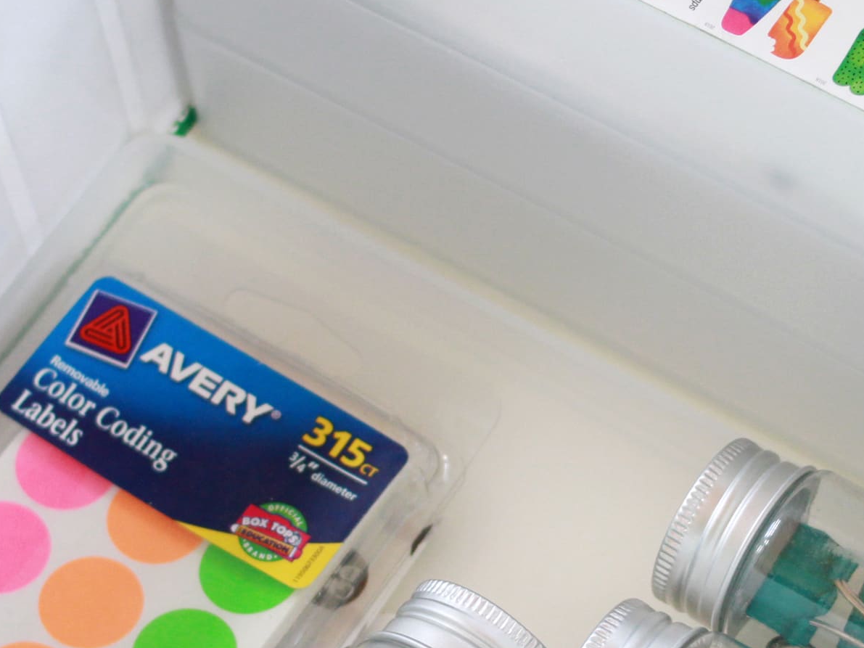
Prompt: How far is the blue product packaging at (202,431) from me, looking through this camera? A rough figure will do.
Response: About 55 centimeters

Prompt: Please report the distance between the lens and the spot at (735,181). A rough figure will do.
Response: About 51 centimeters

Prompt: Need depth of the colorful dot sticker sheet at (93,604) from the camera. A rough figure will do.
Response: About 55 centimeters

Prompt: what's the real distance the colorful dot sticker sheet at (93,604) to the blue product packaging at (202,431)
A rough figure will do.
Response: About 4 centimeters

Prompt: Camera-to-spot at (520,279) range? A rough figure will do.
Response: About 58 centimeters

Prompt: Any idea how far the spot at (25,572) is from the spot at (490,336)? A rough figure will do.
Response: About 10 centimeters

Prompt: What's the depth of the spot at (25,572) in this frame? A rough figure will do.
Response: About 55 centimeters

